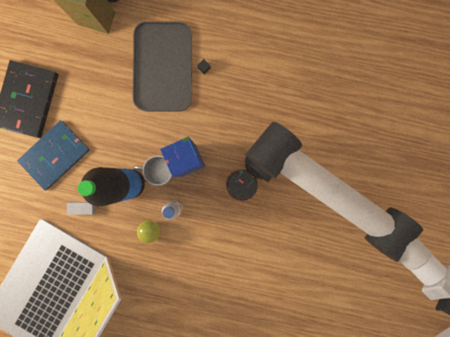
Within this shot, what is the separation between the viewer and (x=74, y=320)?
90.0 cm

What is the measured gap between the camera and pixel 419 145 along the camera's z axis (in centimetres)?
96.1

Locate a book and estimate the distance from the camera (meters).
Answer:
[53,155], 0.939 meters

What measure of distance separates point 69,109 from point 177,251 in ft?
1.726

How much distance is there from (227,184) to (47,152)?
1.776 ft

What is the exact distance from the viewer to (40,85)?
934mm

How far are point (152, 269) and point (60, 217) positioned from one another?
0.309 metres

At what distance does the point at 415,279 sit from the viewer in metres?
0.953

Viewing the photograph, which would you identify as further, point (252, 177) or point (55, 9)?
point (55, 9)

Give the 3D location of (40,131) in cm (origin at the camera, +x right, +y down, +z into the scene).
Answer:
(-53.7, -10.7, 94.1)

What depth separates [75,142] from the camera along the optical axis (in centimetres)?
94.0

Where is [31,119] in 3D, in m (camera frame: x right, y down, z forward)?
(-0.556, -0.141, 0.932)

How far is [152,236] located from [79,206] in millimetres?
231

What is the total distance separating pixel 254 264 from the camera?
3.120 ft

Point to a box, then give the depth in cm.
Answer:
(182, 157), 74.7 cm

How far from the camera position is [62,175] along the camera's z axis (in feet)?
3.117

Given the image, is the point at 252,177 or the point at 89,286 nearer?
the point at 252,177

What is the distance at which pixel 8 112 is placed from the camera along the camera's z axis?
93.2 cm
